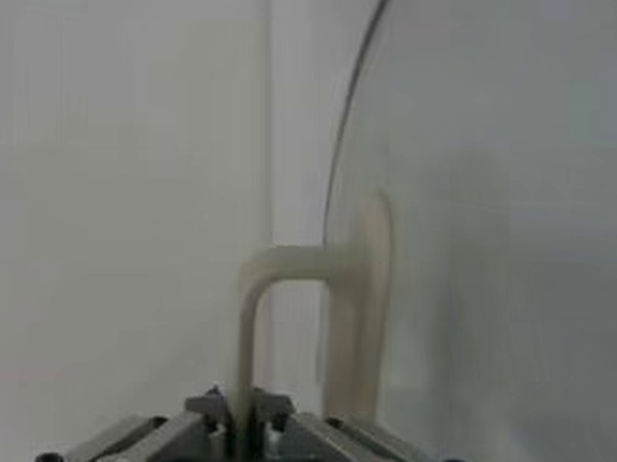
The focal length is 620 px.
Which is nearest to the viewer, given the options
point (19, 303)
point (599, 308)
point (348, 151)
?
point (599, 308)

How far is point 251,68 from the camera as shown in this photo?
50.5cm

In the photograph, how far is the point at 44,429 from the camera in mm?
542

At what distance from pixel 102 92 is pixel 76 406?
0.285 meters

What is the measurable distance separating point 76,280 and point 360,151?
323mm

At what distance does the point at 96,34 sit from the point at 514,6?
0.382 meters

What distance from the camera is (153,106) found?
0.494 meters

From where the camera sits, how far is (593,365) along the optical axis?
0.160 metres

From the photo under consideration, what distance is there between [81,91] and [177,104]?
3.06 inches

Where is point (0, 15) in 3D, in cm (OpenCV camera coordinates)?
(-23.6, -16.7, 45.0)

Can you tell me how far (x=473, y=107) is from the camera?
198 millimetres

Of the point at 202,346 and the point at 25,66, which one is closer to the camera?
the point at 25,66

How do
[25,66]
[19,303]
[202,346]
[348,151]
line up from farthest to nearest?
[202,346] > [19,303] > [25,66] > [348,151]

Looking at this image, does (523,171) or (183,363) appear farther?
(183,363)

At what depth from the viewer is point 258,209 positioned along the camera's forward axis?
0.535 metres

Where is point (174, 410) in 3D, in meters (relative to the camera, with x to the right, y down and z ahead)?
(-0.127, 0.169, 0.567)

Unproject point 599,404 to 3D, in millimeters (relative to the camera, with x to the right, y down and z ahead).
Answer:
(69, 42, 159)

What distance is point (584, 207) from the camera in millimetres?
157

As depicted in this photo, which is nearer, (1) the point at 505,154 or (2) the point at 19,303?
(1) the point at 505,154

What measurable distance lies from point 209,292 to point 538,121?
412mm

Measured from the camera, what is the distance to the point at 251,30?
19.60 inches

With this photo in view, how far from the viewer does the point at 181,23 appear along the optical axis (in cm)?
48.4

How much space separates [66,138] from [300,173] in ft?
0.665
